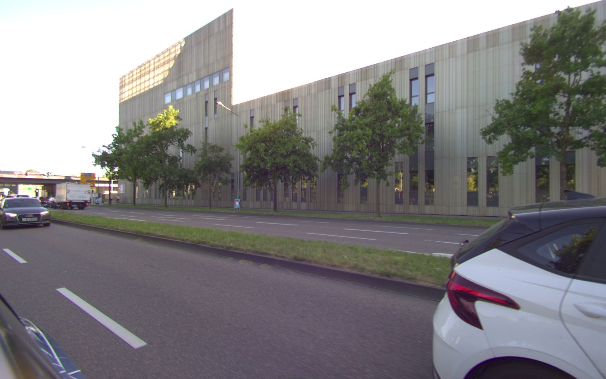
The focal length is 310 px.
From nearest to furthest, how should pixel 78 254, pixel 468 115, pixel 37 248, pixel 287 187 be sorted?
pixel 78 254
pixel 37 248
pixel 468 115
pixel 287 187

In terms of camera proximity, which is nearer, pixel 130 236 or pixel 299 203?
pixel 130 236

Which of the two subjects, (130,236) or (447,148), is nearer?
(130,236)

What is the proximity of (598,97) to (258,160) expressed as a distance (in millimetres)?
21378

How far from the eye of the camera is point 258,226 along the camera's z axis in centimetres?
1547

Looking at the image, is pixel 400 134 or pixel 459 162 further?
pixel 459 162

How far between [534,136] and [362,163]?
9.55m

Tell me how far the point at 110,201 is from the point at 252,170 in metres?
51.0

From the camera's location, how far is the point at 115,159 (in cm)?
4517

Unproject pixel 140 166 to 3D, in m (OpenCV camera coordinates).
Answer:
(-20.88, -2.75, 41.68)

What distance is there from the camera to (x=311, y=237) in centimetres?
1101

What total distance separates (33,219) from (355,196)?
2375 centimetres

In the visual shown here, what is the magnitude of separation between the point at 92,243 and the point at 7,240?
3568 mm

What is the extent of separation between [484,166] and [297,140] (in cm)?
1457

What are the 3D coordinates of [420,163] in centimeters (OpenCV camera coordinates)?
(1026, -206, 2645)

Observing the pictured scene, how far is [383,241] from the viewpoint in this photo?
994cm

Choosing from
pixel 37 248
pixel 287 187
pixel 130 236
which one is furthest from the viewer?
pixel 287 187

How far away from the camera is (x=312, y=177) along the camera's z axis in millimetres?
30224

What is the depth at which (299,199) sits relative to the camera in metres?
35.1

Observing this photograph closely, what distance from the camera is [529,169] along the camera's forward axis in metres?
21.6

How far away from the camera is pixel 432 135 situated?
93.3 ft

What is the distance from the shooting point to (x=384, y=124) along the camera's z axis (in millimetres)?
20812

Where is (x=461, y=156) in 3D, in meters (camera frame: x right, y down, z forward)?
(12.64, -2.43, 24.39)
